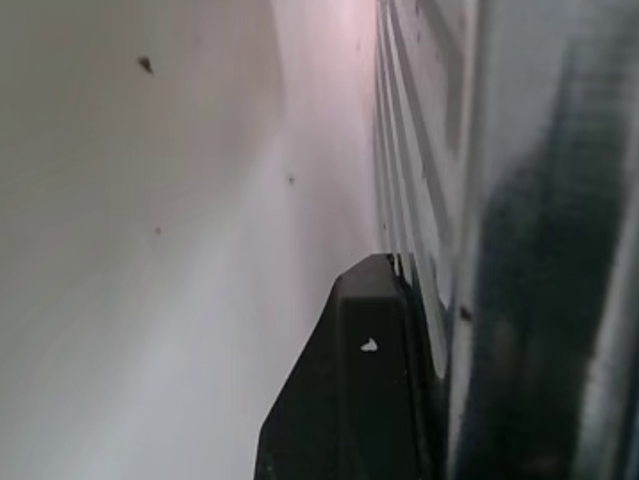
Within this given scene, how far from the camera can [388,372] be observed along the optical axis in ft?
0.23

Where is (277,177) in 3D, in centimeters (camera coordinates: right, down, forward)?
(-1.6, -2.4, 27.1)

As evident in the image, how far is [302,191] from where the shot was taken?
0.30 meters

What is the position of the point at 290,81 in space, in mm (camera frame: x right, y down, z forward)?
(-12, -66, 290)

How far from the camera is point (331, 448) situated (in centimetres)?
6.4

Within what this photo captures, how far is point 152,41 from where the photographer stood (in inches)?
6.97

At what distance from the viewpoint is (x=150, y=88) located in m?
0.18

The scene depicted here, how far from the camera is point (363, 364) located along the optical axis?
0.07 meters

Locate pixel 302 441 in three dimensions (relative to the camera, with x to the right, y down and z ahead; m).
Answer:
(-0.002, 0.018, 0.065)

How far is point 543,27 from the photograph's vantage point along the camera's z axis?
0.04 meters

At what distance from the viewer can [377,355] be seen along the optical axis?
0.07 m

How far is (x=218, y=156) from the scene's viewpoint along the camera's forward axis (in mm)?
218
